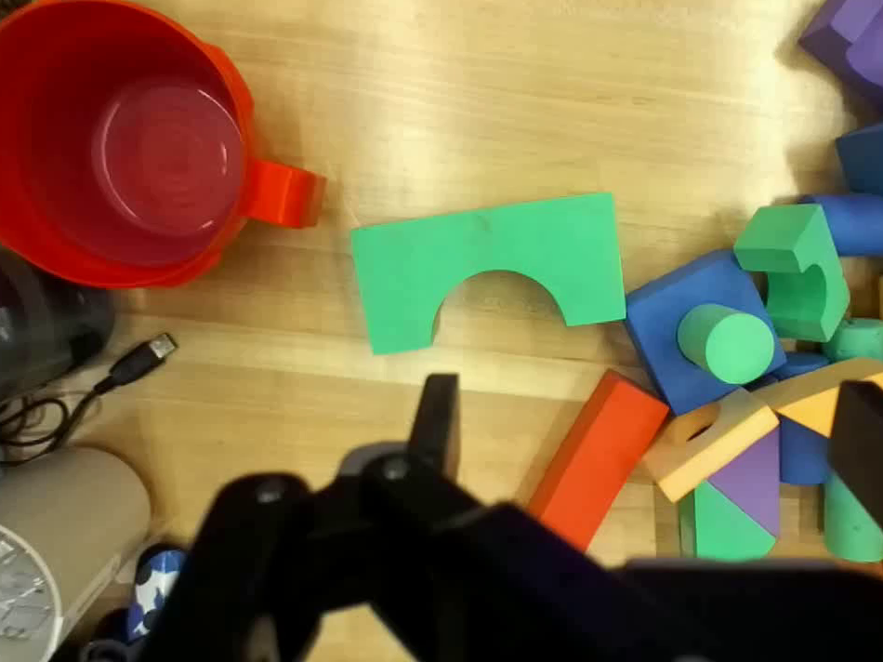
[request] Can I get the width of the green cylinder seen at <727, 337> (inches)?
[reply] 1.4in.
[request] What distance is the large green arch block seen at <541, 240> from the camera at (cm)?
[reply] 39.2cm.
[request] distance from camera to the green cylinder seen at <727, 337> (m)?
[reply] 0.358m.
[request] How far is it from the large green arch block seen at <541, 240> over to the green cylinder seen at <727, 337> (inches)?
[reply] 4.6in.
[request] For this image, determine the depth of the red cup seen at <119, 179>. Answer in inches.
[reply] 15.8in.
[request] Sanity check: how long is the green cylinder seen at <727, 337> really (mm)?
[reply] 56mm.
